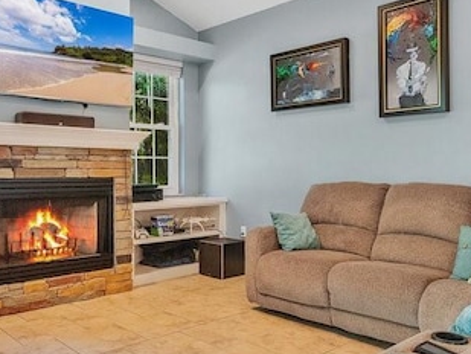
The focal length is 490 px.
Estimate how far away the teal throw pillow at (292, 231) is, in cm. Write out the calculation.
Endpoints: (275, 233), (317, 233)
Real size ≈ 33.0 cm
Apparent size = 317 - 275 = 42 px
Distance from the camera = focal length * real size / apparent size = 490 * 33.0 / 42 = 385.0 cm
